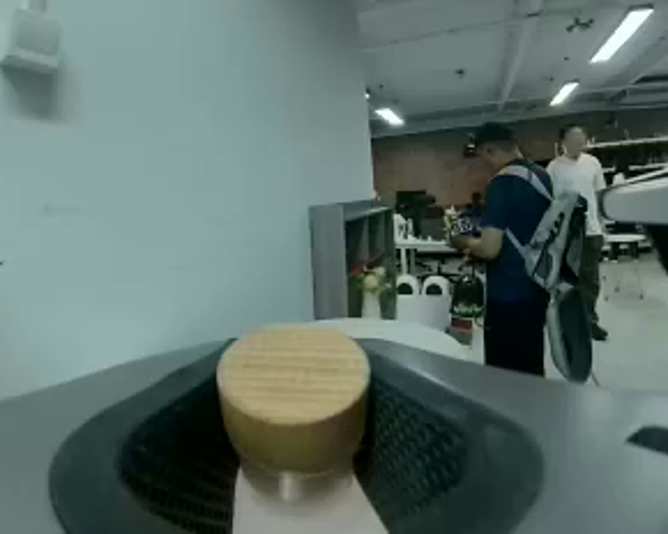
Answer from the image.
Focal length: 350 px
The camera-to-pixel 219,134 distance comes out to 0.81 m.
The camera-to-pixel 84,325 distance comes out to 0.53 m.
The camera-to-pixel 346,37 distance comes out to 1.73 m.
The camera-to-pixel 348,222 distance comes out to 1.38 m.
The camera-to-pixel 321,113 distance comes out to 1.40 m.
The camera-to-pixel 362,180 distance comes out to 1.94 m.
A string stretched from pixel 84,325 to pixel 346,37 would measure 1.94 m.
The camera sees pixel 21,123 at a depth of 0.37 m.
